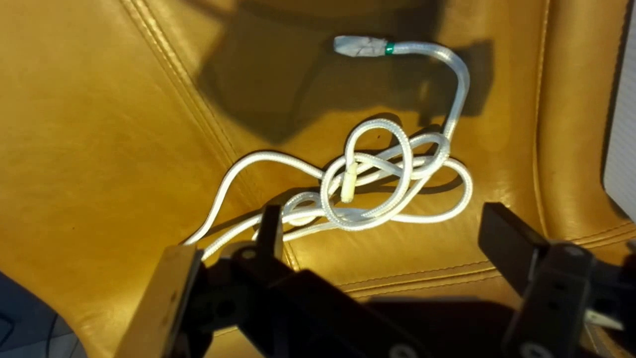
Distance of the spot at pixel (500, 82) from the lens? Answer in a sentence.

In this image, the depth of the spot at pixel (500, 82) is roughly 8.9 inches.

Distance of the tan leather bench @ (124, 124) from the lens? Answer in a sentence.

In this image, the depth of the tan leather bench @ (124, 124) is roughly 9.5 inches.

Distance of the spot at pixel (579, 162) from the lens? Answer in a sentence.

In this image, the depth of the spot at pixel (579, 162) is roughly 9.7 inches.

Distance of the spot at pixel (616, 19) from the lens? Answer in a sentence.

In this image, the depth of the spot at pixel (616, 19) is roughly 7.7 inches.

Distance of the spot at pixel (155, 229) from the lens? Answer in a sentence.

In this image, the depth of the spot at pixel (155, 229) is roughly 11.5 inches.

